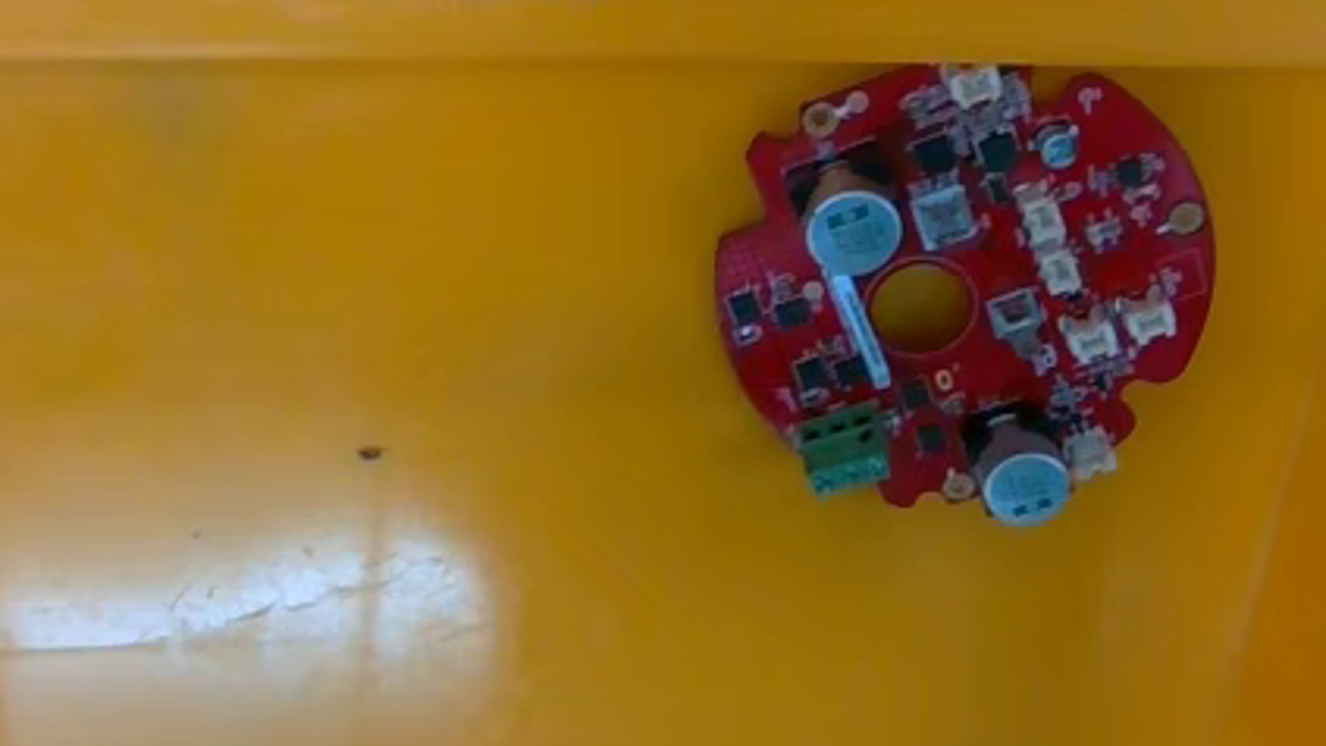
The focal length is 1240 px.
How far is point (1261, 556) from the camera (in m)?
0.270
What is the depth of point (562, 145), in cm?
21.7
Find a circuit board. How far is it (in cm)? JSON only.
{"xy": [1083, 246], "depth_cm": 22.3}
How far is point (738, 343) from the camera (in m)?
0.234
